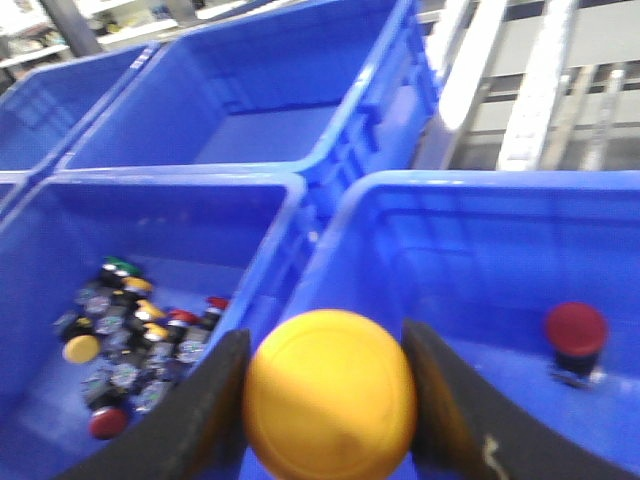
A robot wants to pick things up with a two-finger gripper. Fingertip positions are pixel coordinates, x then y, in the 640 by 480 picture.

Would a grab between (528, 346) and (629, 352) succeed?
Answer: Yes

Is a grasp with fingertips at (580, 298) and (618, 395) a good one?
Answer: No

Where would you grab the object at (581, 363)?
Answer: [[531, 344], [625, 347]]

